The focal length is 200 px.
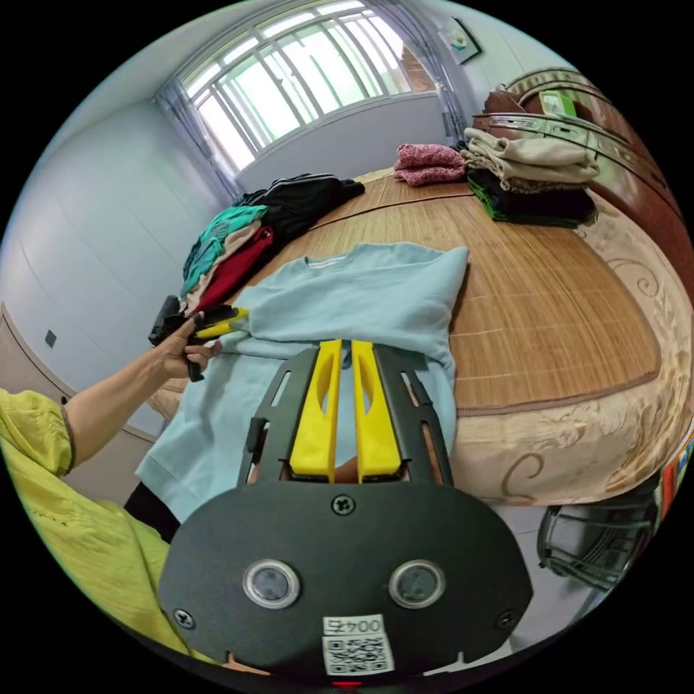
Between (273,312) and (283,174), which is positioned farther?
(283,174)

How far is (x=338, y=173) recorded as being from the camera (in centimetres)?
174.5

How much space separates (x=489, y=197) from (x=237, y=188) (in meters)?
2.983

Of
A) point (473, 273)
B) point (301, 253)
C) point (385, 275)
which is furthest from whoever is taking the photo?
point (301, 253)

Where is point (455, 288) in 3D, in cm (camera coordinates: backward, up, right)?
(-32.3, 11.3, 19.1)

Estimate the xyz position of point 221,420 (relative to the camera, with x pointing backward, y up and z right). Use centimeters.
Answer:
(-40.3, -16.0, -29.7)

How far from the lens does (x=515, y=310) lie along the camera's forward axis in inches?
10.89

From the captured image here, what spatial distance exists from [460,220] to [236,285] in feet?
3.019

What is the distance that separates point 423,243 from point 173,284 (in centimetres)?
253.4

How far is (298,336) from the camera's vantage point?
425 mm

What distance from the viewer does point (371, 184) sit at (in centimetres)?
106.3

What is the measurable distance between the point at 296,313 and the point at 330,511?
48.6 cm

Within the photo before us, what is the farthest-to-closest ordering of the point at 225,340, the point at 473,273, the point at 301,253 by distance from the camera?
the point at 301,253
the point at 225,340
the point at 473,273

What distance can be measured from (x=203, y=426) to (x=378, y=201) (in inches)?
42.76

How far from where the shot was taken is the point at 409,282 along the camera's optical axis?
0.397m

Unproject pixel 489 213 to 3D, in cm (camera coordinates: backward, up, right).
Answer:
(-45.5, 43.7, 44.9)

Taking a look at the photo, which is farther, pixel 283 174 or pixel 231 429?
pixel 283 174

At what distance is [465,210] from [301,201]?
784mm

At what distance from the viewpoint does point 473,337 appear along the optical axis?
0.940 ft

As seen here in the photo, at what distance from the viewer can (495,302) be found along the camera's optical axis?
0.302 metres

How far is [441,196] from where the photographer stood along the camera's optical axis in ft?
2.077

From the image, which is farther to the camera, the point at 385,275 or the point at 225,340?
the point at 225,340

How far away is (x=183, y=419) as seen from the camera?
466mm
